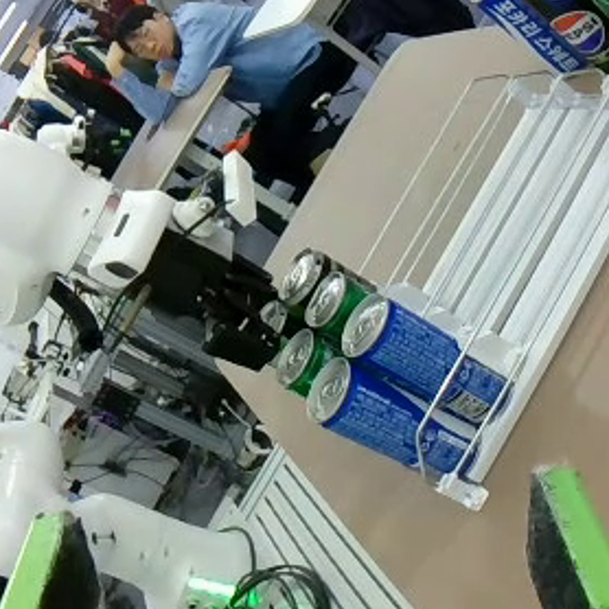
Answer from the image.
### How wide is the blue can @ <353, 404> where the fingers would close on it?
Roughly 5.0 centimeters.

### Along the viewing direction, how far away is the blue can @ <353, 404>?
Roughly 55.9 centimeters.

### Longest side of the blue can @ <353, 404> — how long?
Roughly 13.0 centimeters.

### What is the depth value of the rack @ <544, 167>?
Roughly 73.7 centimeters.

